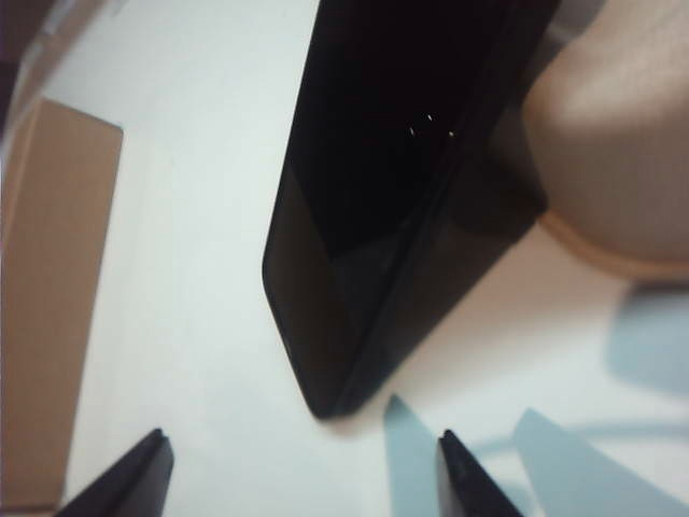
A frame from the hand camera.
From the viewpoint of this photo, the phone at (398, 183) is 123mm away.
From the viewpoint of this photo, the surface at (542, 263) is 143mm away.
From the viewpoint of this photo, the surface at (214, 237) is 278mm away.
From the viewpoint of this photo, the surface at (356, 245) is 142mm away.
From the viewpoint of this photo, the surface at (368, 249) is 137mm away.
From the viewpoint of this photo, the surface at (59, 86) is 658mm away.
